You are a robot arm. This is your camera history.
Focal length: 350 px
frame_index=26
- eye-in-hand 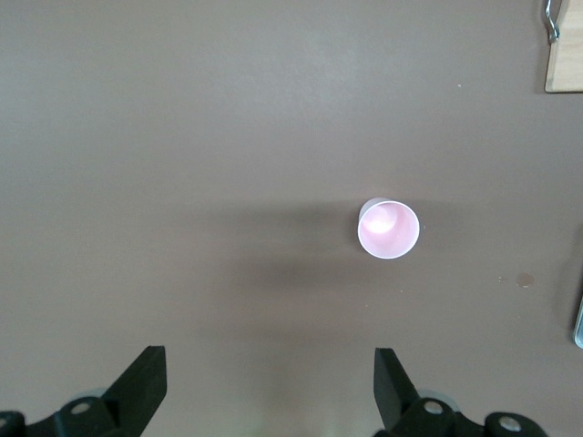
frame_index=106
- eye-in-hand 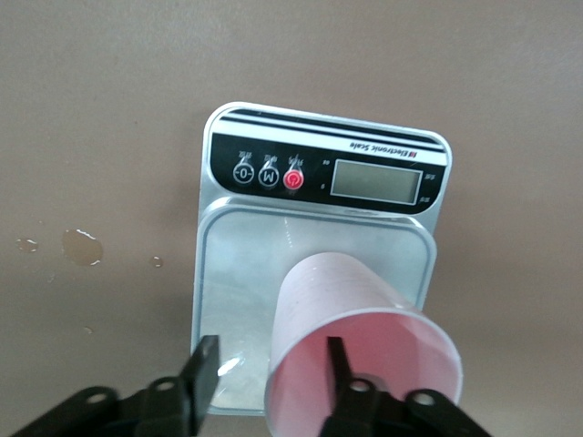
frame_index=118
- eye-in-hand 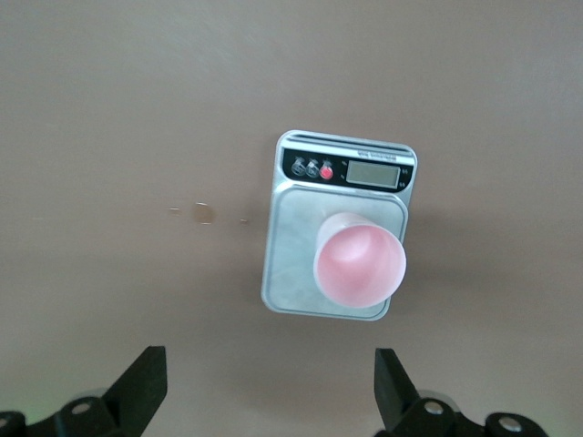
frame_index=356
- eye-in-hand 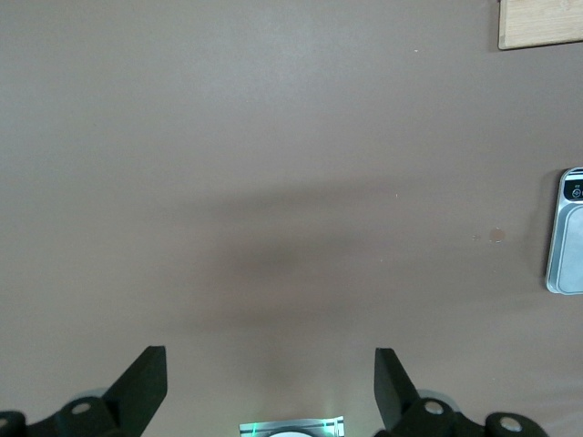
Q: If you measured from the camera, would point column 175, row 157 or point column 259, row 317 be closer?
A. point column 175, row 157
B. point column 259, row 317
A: A. point column 175, row 157
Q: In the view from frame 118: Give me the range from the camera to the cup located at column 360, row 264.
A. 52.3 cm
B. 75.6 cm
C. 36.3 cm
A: C. 36.3 cm
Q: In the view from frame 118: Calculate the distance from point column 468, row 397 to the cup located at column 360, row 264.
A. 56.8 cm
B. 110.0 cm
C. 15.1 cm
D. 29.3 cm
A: D. 29.3 cm
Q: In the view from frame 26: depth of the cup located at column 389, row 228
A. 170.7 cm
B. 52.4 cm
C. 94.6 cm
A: B. 52.4 cm
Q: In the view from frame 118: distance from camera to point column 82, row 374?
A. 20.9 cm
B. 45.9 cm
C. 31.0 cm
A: B. 45.9 cm
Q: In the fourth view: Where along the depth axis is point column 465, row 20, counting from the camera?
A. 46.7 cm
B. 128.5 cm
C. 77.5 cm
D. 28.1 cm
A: A. 46.7 cm
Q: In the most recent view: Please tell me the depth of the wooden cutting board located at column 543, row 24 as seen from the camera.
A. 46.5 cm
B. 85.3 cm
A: A. 46.5 cm
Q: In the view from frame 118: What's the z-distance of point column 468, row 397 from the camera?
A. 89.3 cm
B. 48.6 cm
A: B. 48.6 cm
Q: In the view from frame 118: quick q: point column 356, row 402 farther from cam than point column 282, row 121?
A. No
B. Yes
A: B. Yes
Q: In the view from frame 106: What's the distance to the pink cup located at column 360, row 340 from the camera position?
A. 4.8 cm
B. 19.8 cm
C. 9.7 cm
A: B. 19.8 cm
